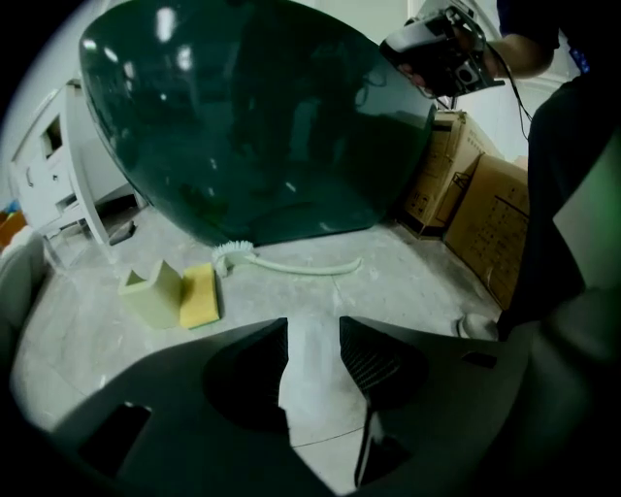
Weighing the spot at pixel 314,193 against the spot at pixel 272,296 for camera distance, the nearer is the spot at pixel 272,296.
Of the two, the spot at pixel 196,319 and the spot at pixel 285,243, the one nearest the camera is the spot at pixel 196,319.
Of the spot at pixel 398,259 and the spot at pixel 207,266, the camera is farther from the spot at pixel 398,259.
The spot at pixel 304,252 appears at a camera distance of 415 mm.
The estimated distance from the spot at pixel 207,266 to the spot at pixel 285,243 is 226 mm.
